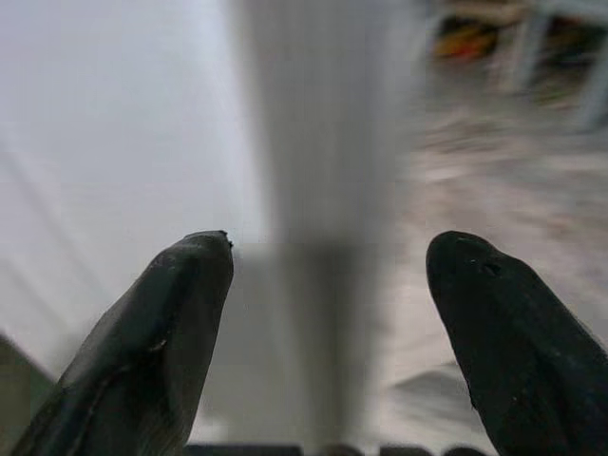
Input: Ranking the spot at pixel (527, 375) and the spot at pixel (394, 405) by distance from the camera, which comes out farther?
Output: The spot at pixel (394, 405).
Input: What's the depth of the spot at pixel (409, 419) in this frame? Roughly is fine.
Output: 83 cm.
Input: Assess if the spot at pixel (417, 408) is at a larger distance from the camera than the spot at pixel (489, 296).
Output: Yes.
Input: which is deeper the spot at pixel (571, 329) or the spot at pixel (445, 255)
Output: The spot at pixel (445, 255).
